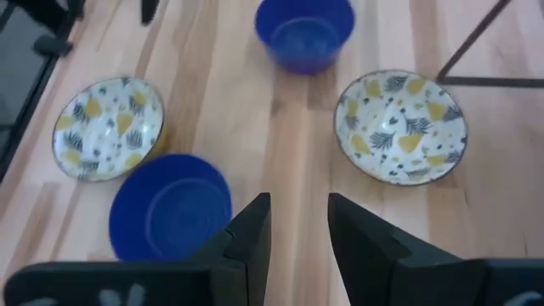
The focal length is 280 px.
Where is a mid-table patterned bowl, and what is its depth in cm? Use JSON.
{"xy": [401, 126], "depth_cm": 30.0}
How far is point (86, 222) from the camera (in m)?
0.305
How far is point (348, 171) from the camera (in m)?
0.301
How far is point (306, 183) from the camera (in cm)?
30.1
